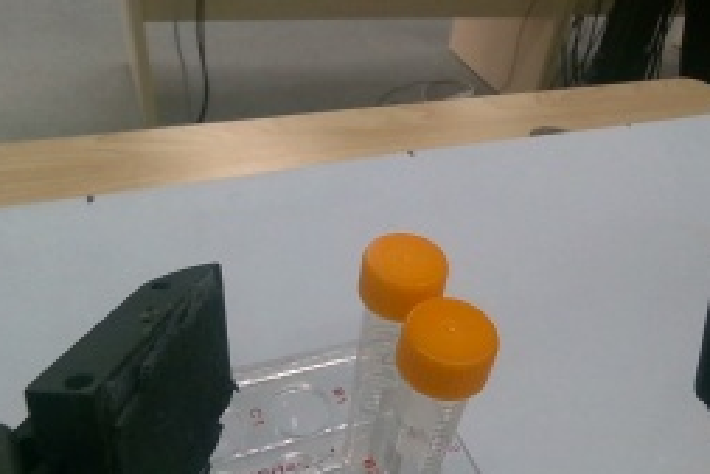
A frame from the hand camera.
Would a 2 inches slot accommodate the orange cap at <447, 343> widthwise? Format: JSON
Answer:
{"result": true}
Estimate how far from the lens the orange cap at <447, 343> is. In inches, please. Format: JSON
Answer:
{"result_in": 5.0}
